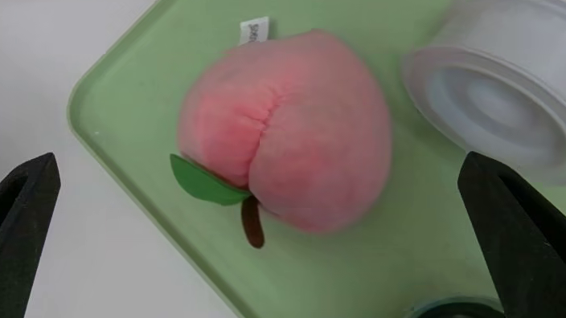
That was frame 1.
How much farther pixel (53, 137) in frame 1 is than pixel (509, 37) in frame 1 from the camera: 0.151 m.
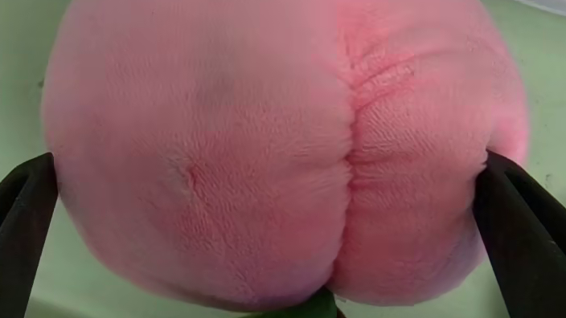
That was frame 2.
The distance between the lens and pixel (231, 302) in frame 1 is 0.322 m.
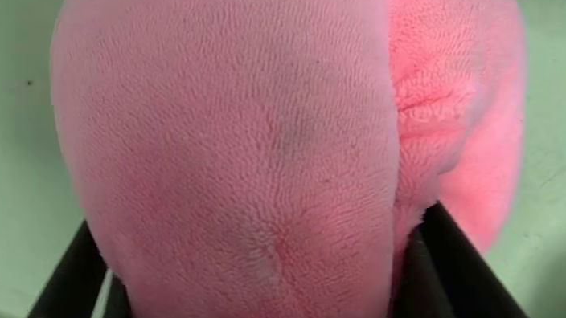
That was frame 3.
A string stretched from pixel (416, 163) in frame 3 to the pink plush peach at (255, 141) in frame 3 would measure 0.036 m.
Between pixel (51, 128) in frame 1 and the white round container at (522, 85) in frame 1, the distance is 0.325 m.
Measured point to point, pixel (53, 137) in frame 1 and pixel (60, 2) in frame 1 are 0.128 m apart.
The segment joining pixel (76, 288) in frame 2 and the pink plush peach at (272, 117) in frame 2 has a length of 0.136 m.
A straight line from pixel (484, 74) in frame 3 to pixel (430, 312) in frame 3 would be 0.045 m long.
